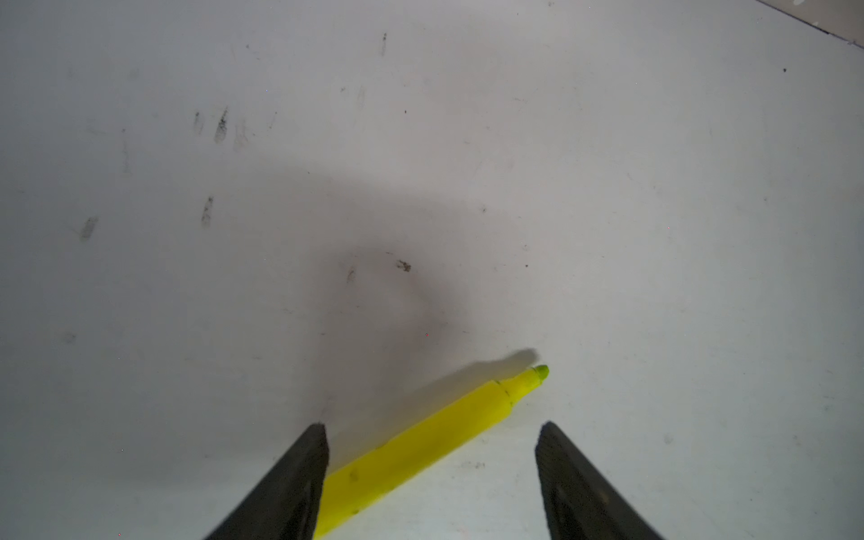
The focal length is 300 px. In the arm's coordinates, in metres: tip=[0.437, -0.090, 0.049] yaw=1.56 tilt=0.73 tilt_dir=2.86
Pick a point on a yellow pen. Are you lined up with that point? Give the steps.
Yellow pen: pixel (420, 444)
Where the gripper would land, going straight down: (407, 413)
Error right in the image ≈ 0.003 m
Error up in the image ≈ -0.009 m
Image right, in the arm's axes = (cos(yaw), sin(yaw)) = (cos(1.56), sin(1.56)) = (0.011, 1.000)
Image up, in the arm's axes = (-sin(yaw), cos(yaw)) = (-1.000, 0.011)
Move = error right × image right + error up × image up = 0.003 × (0.011, 1.000) + (-0.009) × (-1.000, 0.011) = (0.009, 0.003) m
New position = tip + move = (0.437, -0.090) + (0.009, 0.003) = (0.446, -0.087) m
Distance to move = √(0.009² + 0.003²) = 0.009 m
Lined up (within 0.02 m)? 0.009 < 0.02, so yes
